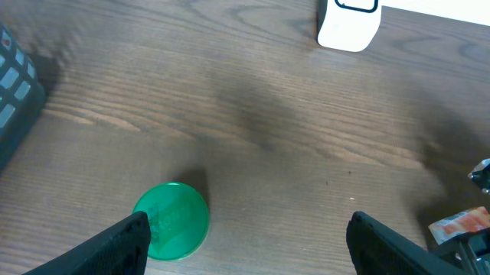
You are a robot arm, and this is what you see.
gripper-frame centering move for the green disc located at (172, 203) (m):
0.063 left; 0.073 down
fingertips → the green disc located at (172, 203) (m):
0.136
